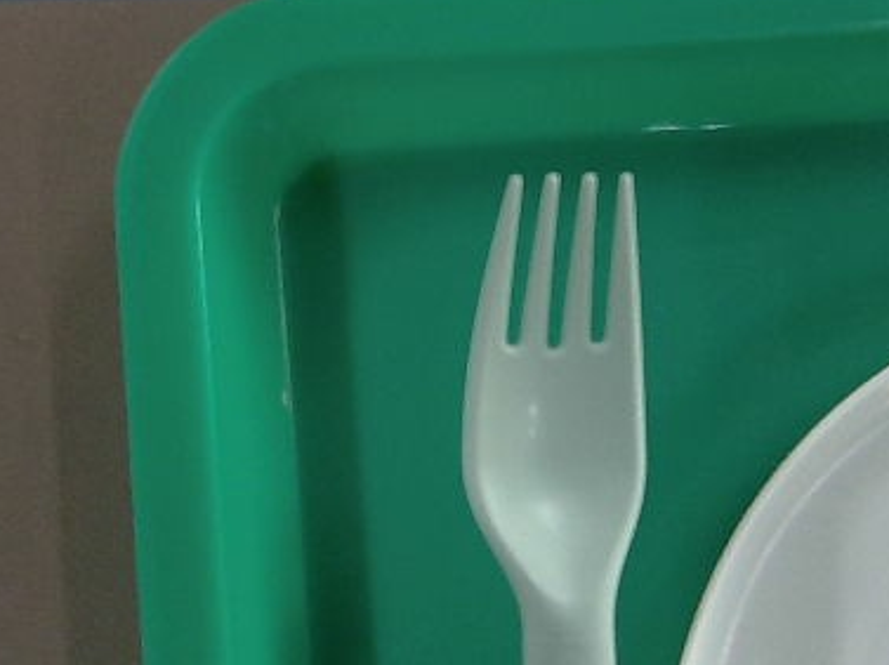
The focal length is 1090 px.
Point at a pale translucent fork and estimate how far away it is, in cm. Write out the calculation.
Pixel: (555, 435)
Opposite edges: (472, 504), (640, 504)
Span in the image = 640 − 472 = 168 px
Physical span ≈ 2.9 cm
Depth = focal length × physical span ÷ span in the image = 1090 × 2.9 ÷ 168 = 18.8 cm
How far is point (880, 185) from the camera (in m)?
0.225
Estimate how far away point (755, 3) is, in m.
0.193
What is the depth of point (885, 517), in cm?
21.2
